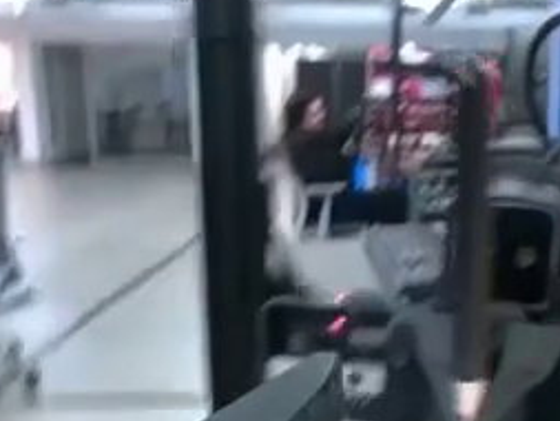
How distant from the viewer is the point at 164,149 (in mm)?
5187

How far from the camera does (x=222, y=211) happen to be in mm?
481

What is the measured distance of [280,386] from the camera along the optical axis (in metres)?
0.093

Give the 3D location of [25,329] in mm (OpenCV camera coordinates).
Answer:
(-1204, 588, 3800)

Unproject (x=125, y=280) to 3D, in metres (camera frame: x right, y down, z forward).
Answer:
(-0.873, 0.419, 4.476)

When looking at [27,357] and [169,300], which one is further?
[169,300]

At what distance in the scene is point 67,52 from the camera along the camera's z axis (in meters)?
5.063

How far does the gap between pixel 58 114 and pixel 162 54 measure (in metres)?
0.772

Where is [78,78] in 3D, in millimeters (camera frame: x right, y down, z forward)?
(-1253, -839, 5102)

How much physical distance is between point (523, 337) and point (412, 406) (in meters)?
0.046

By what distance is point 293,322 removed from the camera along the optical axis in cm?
29.6

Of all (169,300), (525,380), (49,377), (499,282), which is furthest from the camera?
(169,300)

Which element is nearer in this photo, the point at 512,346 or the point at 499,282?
the point at 512,346

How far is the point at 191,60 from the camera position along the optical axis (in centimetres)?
47.0

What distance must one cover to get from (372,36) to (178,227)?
1.962 metres

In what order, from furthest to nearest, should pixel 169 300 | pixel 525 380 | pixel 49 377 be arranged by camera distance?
pixel 169 300, pixel 49 377, pixel 525 380

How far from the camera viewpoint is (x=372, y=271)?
1.084m

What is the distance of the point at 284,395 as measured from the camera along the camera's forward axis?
0.089 metres

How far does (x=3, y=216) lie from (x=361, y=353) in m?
3.124

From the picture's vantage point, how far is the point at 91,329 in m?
3.767

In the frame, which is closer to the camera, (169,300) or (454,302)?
(454,302)

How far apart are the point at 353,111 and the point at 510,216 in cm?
400.2

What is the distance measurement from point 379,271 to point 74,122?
437.5cm
